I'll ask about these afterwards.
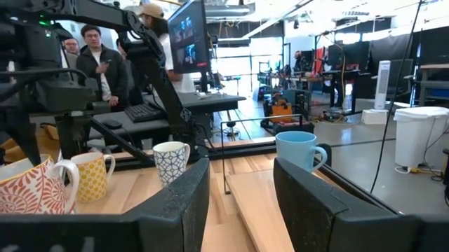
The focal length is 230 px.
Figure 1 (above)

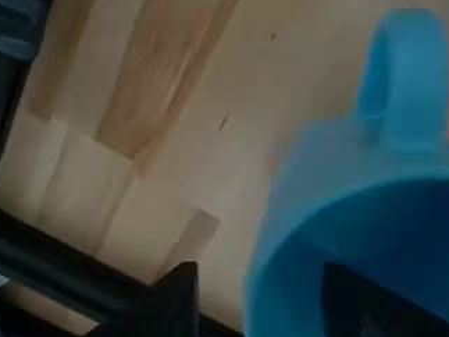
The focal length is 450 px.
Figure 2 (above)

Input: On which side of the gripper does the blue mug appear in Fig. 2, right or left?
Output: right
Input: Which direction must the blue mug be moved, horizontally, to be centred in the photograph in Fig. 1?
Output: left
